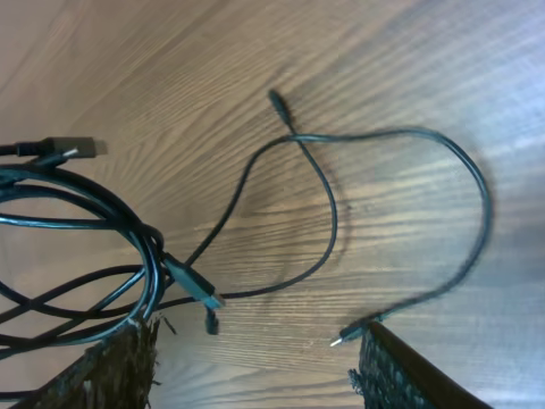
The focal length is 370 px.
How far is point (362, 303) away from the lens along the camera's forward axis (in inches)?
12.15

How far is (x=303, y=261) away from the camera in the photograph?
0.339 meters

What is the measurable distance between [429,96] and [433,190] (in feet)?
0.217

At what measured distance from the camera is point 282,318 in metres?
0.363

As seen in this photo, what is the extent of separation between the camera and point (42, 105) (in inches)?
24.70

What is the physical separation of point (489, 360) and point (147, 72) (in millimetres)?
445

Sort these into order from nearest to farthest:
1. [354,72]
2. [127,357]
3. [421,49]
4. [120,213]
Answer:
[127,357] → [120,213] → [421,49] → [354,72]

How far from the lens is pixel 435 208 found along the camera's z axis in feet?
0.872

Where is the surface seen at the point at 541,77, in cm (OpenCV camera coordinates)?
(16.0, -7.5, 22.1)

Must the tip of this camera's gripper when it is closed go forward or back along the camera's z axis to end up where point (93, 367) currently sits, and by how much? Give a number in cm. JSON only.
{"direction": "back", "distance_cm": 3.0}

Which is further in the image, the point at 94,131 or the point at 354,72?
the point at 94,131

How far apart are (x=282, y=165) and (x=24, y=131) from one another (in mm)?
607

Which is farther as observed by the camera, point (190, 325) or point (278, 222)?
point (190, 325)

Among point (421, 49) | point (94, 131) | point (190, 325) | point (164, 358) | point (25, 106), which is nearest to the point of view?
point (421, 49)

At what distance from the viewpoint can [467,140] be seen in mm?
248

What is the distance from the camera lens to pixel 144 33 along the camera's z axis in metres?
0.435

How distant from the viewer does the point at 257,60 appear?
0.343m

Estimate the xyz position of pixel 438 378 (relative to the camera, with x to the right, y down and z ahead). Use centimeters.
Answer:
(2.9, 3.0, 6.5)

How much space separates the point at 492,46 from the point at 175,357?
18.49 inches

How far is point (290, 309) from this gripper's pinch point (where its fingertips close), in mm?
270

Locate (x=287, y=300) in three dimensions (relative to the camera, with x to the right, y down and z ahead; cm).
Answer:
(1.4, 9.2, 35.5)

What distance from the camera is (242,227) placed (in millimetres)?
379

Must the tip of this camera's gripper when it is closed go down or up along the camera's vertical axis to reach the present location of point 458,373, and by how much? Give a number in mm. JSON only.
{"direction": "down", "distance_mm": 88}

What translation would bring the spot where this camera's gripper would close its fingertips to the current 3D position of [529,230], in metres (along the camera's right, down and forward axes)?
(0.164, -0.018, 0.139)

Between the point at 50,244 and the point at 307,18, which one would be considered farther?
the point at 50,244

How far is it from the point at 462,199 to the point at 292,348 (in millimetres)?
209

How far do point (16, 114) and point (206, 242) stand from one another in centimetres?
56.5
